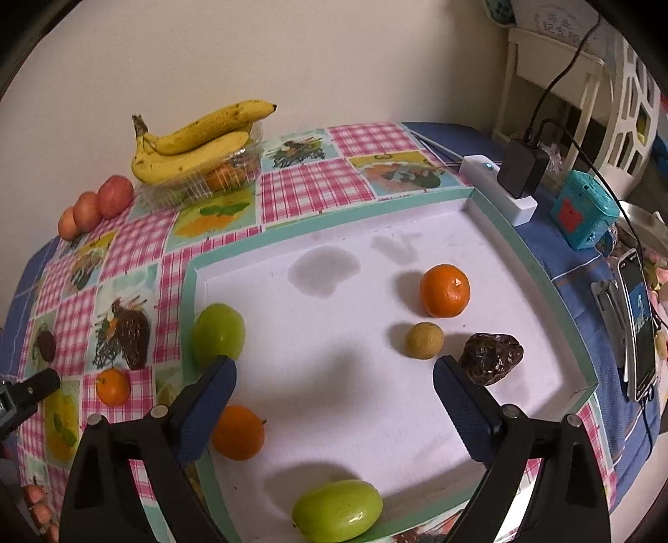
Along the camera's viewing axis, the point at <234, 320> is 0.16 metres out.
A string stretched from the point at <383, 138> to the point at <403, 351> would measure 0.34 metres.
Comparing how far the point at <274, 203> and the point at <383, 138> are from the camera, the farther is the point at <383, 138>.
Looking through the camera, the point at <344, 146> is about 0.35 metres away.
The camera's distance to the point at <177, 155> comes out to 0.27 metres.
The point at <344, 146> and the point at <177, 155> are 0.25 metres apart.
The range from the camera to the point at <403, 351> is 0.17 metres.
